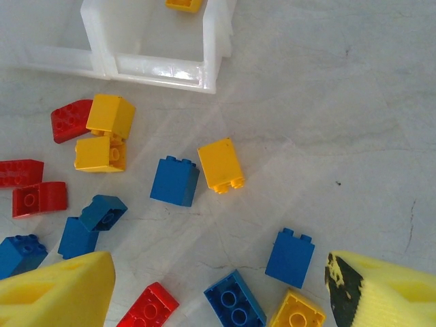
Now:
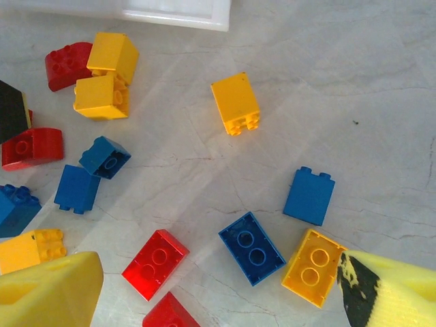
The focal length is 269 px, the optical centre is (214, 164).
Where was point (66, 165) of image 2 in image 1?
[68, 218]
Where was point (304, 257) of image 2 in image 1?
[283, 320]
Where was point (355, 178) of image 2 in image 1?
[337, 239]
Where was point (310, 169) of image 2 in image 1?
[292, 232]
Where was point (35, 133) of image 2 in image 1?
[41, 188]
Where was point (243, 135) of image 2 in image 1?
[230, 193]
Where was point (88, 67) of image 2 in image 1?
[87, 127]
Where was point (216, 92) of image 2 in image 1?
[202, 156]
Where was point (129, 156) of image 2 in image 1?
[125, 209]
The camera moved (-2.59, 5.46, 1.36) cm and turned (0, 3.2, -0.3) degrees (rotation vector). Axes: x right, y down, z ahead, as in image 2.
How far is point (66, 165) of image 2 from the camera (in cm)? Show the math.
Match in image 1: (68, 218)
Lens distortion: small
Corrected for the turn = (68, 218) rotated by (0, -3.2, 0.3) degrees = (48, 219)
Shift in y = 219 − 165 = 54 px
Pixels from centre = 219 − 164 = 55 px
Depth = (focal length × move down − pixels from centre × move ahead) / shift = (269 × 5.46 − 55 × 1.36) / 54 = (1468.74 − 74.8) / 54 = 1393.94 / 54 = 25.8 cm
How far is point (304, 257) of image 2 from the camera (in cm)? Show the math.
Match in image 1: (283, 320)
Lens distortion: small
Corrected for the turn = (283, 320) rotated by (0, -3.2, 0.3) degrees = (266, 318)
Shift in y = 318 − 257 = 61 px
Pixels from centre = 318 − 164 = 154 px
Depth = (focal length × move down − pixels from centre × move ahead) / shift = (269 × 5.46 − 154 × 1.36) / 61 = (1468.74 − 209.44) / 61 = 1259.3 / 61 = 20.6 cm
